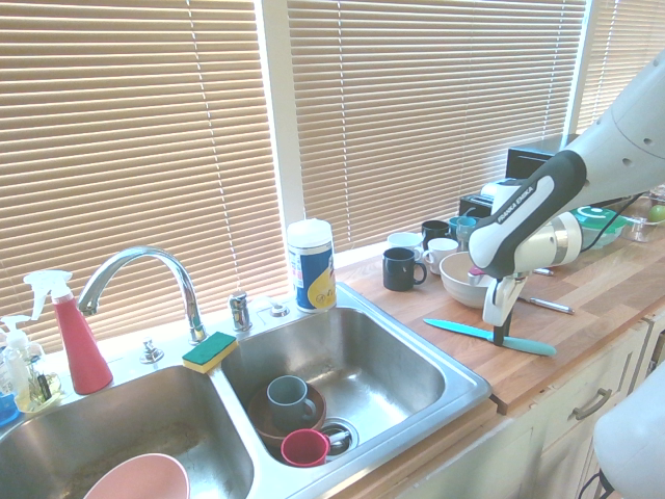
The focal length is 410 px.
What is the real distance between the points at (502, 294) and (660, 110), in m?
0.397
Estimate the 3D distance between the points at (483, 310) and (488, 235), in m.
0.189
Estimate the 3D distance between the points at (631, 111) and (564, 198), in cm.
11.5
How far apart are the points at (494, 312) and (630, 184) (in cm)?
33.8
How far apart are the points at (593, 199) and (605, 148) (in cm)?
6.4
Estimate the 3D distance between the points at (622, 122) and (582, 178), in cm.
7.2
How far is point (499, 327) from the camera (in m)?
0.842
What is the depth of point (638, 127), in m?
0.431
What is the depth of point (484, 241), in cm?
64.4
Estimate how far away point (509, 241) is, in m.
0.602
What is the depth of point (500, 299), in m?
0.740
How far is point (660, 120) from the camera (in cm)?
41.2
